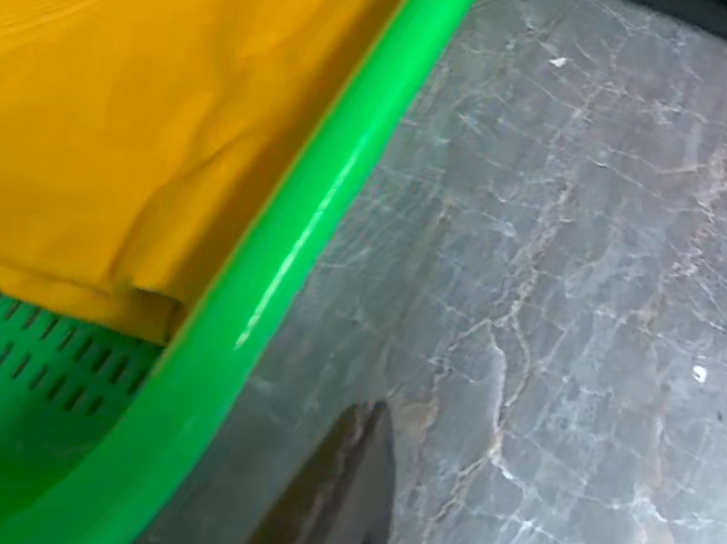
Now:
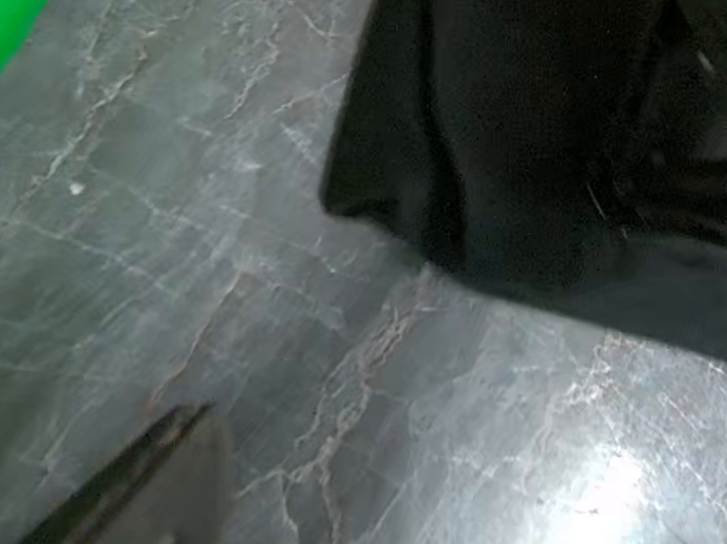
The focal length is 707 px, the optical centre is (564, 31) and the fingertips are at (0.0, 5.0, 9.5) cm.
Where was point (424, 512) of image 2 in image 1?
[582, 344]
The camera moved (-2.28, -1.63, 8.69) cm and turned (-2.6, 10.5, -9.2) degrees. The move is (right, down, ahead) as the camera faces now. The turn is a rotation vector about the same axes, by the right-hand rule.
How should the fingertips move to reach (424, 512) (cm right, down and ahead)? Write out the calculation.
Same point in image 1: (582, 344)
Lens distortion: small
With the camera's turn undone = (582, 344) rotated by (2.6, -10.5, 9.2) degrees = (405, 300)
Shift in y = 300 - 512 = -212 px
Pixels from centre = 300 - 31 = 269 px
Depth = (focal length * move down - pixels from centre * move ahead) / shift = (707 * (-1.63) - 269 * 8.69) / (-212) = (-1152.41 - 2337.61) / (-212) = -3490.02 / (-212) = 16.5 cm
Right of the camera ~ -3.3 cm
Down from the camera ~ 10.5 cm
Offset = (right, down, depth) - fingertips = (-3.3, 10.5, 16.5) - (0.0, 5.0, 9.5) = (-3.3, 5.5, 7.0) cm
Is that point where the fingertips would close? no
